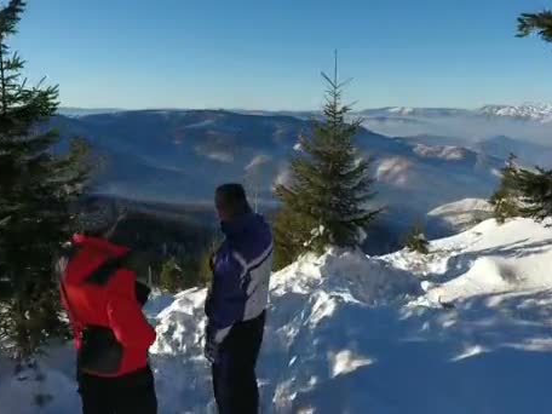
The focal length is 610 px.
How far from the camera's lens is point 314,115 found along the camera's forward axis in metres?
20.4

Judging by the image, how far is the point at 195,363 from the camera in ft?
24.6

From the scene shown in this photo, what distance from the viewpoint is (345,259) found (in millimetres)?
14594

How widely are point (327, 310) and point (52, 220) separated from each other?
534 cm

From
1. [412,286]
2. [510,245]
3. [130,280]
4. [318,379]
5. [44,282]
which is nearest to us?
[130,280]

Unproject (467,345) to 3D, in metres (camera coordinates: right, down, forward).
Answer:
(2.08, 1.50, 6.52)

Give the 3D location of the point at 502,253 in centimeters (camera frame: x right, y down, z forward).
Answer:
(609, 125, 1611)

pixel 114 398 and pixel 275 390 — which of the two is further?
pixel 275 390

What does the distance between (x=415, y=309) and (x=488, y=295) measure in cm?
536

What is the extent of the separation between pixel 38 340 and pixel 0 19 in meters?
5.08

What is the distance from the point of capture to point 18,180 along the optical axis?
8.72 meters

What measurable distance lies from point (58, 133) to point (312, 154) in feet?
30.3

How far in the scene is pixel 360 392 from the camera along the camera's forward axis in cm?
592

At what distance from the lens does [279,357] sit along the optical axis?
7259 millimetres

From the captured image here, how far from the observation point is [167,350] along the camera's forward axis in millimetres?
8072

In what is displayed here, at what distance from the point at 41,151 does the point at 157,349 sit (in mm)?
4840

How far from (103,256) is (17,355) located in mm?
4636

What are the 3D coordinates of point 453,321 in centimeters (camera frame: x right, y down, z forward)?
(212, 136, 718)

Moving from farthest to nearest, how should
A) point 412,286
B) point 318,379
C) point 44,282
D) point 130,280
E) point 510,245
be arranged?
1. point 510,245
2. point 412,286
3. point 44,282
4. point 318,379
5. point 130,280

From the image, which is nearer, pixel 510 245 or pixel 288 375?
pixel 288 375

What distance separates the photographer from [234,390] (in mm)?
5026

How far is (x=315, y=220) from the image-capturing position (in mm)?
18709

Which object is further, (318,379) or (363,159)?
(363,159)
